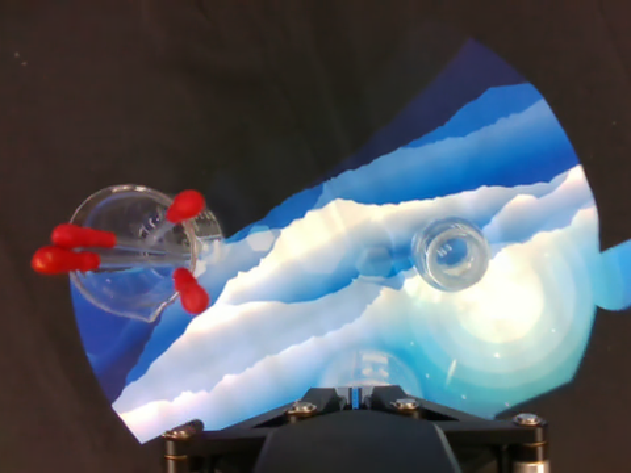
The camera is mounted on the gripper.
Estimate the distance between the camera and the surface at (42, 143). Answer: approximately 0.424 m
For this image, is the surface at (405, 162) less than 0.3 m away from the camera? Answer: no
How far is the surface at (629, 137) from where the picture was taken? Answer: approximately 0.391 m
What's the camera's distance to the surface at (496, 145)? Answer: approximately 0.399 m
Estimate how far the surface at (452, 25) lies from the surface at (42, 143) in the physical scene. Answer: approximately 0.291 m
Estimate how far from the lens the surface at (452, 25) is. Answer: approximately 0.396 m
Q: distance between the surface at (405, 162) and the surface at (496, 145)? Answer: approximately 0.063 m
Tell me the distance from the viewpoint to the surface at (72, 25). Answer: approximately 0.417 m
